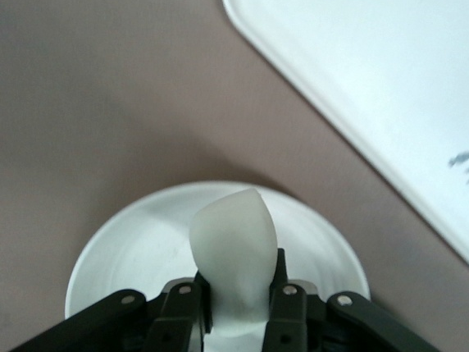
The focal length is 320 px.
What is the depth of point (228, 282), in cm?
12.1
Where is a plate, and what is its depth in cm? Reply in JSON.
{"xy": [132, 245], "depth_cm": 19.7}
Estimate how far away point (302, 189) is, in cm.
21.1
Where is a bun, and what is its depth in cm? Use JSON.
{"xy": [234, 245], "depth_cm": 12.1}
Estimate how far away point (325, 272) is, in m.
0.21
